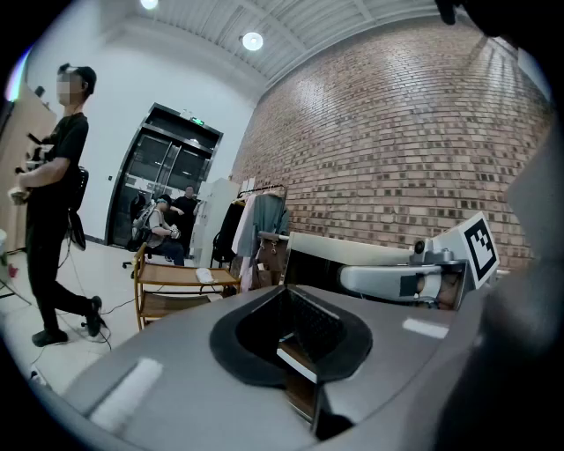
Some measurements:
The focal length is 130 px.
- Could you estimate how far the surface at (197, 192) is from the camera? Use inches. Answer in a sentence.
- The surface at (197, 192) is at a depth of 114.7 in.
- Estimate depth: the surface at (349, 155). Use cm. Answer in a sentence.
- The camera sees the surface at (349, 155) at a depth of 103.9 cm.
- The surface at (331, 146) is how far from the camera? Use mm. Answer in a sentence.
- Looking through the camera, the surface at (331, 146) is about 1185 mm away.
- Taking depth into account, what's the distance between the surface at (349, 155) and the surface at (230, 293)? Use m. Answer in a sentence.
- Taking depth into account, the surface at (349, 155) and the surface at (230, 293) are 1.601 m apart.
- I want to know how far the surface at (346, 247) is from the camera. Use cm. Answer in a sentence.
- Measured from the camera, the surface at (346, 247) is 44.0 cm away.
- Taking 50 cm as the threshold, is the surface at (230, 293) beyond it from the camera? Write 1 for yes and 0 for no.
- 1
